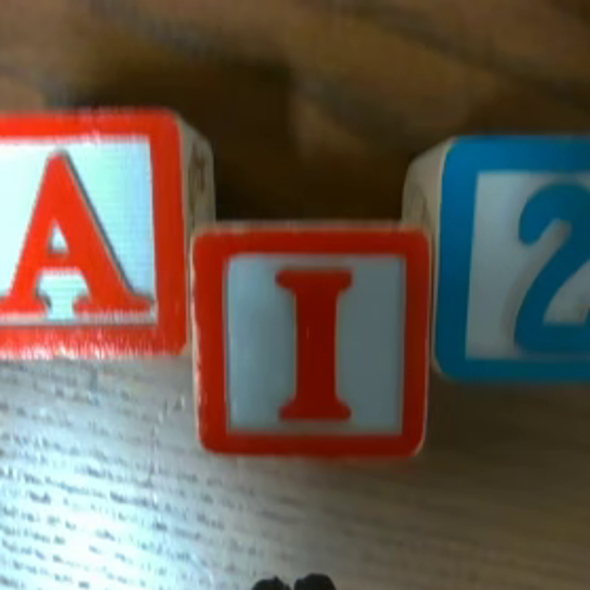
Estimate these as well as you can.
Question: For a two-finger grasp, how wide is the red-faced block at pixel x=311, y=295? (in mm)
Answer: 30 millimetres.

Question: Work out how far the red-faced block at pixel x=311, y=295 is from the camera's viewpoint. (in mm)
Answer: 88 millimetres.

